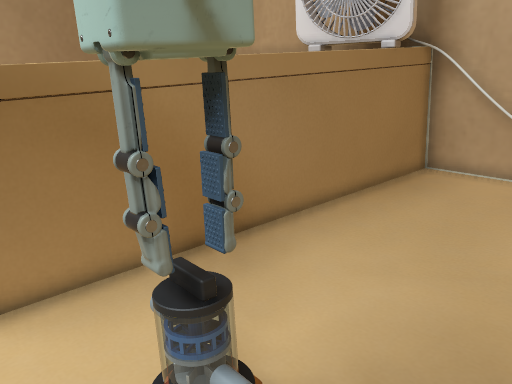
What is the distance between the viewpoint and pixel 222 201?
319 mm

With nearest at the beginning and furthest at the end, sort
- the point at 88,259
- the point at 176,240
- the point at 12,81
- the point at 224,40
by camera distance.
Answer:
the point at 224,40
the point at 12,81
the point at 88,259
the point at 176,240

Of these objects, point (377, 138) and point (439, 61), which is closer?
point (377, 138)

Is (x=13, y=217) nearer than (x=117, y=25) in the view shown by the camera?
No

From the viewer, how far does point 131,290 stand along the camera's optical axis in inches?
24.44

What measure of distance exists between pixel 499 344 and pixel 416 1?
2.666ft

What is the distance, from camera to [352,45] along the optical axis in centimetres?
128.4

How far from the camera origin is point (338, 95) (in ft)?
3.01

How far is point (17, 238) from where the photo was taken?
574 millimetres

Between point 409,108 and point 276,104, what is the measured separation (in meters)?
0.44

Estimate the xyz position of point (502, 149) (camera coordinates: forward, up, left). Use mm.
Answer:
(1031, 98, -567)

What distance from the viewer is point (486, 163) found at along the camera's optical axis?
3.498ft

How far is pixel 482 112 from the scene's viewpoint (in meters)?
1.05

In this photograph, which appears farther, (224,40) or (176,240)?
(176,240)

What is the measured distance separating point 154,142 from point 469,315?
480 millimetres

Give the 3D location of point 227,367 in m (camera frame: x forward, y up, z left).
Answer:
(0.322, -0.126, 0.020)

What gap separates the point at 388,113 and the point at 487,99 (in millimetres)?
228

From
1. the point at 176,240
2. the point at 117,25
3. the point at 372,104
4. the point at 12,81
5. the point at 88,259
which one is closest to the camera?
the point at 117,25

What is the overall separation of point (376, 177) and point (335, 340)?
63.3 centimetres

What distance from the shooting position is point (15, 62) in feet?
6.34

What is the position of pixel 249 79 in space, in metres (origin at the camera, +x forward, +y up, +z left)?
(0.763, 0.191, 0.011)

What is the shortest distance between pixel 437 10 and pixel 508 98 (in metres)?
0.27

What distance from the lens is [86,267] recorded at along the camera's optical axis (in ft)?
2.10
